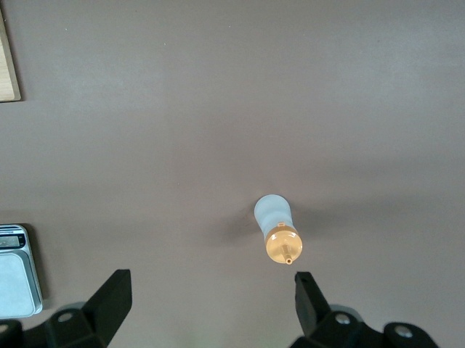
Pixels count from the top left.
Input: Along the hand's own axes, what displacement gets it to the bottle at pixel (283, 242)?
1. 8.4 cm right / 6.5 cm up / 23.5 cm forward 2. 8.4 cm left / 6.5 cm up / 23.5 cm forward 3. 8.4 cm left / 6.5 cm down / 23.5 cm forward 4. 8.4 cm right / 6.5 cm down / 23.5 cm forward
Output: 4
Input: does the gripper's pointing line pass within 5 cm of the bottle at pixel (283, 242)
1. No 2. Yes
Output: 1
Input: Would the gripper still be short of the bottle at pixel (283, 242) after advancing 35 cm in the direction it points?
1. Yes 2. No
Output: 2
